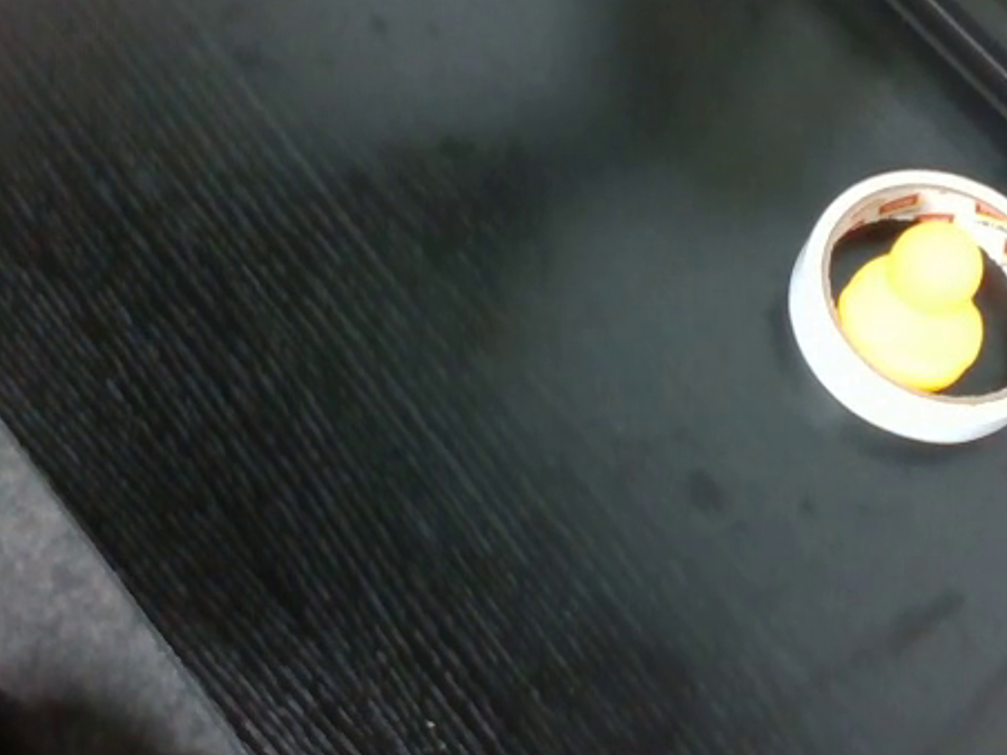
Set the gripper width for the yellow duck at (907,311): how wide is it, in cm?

about 5 cm

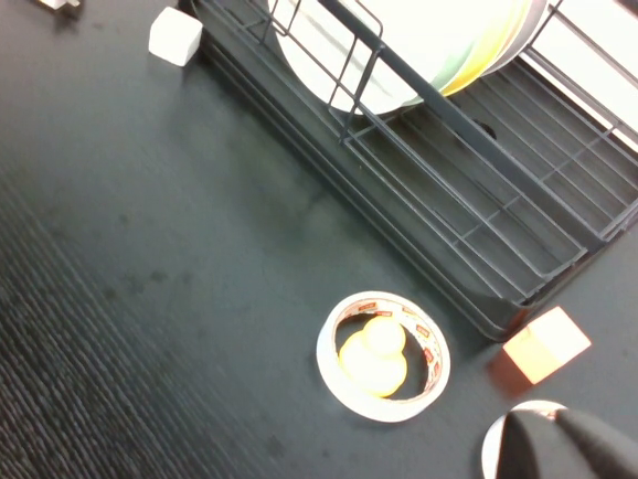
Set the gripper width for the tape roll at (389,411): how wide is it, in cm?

about 9 cm

